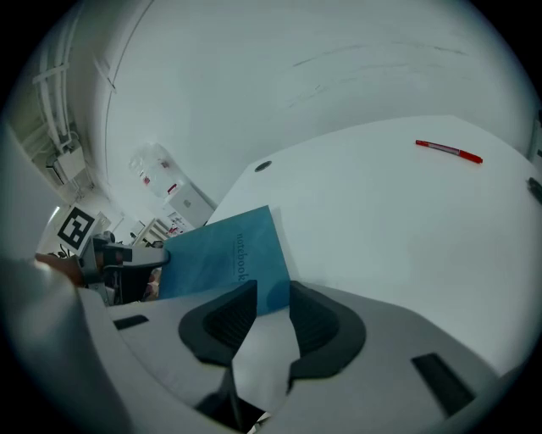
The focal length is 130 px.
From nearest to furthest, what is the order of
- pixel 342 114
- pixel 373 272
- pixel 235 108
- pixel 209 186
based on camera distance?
pixel 373 272, pixel 342 114, pixel 235 108, pixel 209 186

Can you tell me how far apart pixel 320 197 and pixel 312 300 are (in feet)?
0.521

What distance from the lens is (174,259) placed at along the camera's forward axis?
0.590 feet

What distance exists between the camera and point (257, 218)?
0.180 metres

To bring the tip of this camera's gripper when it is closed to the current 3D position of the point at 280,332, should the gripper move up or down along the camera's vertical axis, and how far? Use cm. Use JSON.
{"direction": "down", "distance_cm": 5.6}

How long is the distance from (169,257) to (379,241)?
0.300m

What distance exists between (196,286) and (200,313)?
0.126 metres

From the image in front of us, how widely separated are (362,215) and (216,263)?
0.189 meters

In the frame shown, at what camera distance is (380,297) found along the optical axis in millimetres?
77

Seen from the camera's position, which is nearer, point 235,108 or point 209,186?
point 235,108

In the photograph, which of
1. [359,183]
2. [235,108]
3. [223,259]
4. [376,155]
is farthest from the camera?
[235,108]

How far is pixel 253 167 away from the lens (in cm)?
48.5

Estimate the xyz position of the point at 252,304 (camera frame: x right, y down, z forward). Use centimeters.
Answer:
(-1.7, 7.3, 9.5)

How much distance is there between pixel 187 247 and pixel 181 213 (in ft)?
3.238

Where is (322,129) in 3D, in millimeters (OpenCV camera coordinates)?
(244, -439, 539)

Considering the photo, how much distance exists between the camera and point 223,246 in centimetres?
15.8

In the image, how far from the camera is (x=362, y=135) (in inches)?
10.76

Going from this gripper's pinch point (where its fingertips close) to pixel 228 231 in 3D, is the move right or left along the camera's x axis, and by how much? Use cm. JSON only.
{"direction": "left", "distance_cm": 5.4}

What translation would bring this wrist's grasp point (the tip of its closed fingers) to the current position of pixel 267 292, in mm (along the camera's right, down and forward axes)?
(1, 24, 15)

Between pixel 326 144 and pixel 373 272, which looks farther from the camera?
pixel 326 144

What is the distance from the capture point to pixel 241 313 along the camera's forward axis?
3.02 inches

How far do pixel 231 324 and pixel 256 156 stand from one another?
2.668 feet

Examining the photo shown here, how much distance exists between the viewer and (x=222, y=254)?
0.500 feet

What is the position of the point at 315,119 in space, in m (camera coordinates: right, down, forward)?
(0.205, -0.477, 0.512)

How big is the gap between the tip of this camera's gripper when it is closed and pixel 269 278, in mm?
24

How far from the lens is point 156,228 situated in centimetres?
226.4

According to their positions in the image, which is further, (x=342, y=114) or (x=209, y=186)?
(x=209, y=186)
